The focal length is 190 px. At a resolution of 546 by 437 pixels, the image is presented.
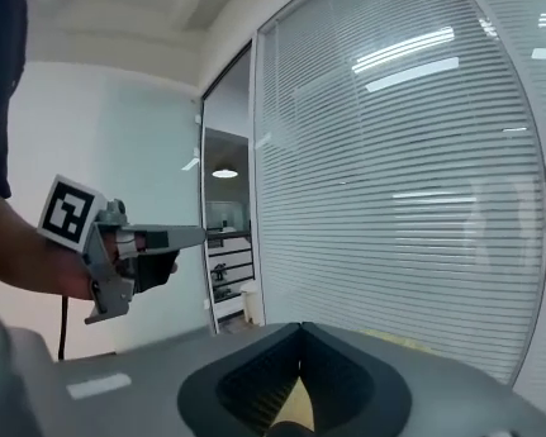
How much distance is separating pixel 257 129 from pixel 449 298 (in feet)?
3.59

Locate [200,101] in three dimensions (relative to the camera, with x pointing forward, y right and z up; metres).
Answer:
(1.713, -0.730, 1.140)

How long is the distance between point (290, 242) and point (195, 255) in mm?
1283

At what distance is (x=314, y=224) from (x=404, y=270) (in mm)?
370

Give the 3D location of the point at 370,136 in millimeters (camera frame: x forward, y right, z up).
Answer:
(541, 306, 270)

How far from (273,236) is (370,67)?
81.2 cm

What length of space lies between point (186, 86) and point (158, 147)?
66.8cm

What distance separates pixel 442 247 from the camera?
389 millimetres

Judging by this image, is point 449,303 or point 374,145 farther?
point 374,145

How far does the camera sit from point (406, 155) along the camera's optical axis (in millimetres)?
460

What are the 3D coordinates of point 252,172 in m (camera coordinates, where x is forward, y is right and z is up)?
(1.030, -0.112, 0.246)

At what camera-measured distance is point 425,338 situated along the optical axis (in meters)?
0.41

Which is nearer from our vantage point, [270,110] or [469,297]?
[469,297]

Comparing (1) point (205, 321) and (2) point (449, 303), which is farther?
(1) point (205, 321)

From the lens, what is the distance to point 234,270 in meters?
2.21

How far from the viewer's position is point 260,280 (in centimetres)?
105.6

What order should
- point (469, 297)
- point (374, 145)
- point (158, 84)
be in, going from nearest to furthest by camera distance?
point (469, 297), point (374, 145), point (158, 84)

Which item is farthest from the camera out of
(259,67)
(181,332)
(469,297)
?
(181,332)

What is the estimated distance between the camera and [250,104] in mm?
1018

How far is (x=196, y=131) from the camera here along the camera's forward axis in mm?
1729

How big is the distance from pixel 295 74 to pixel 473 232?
36.49 inches

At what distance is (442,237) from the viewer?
0.39m

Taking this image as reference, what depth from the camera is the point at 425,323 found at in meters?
0.41
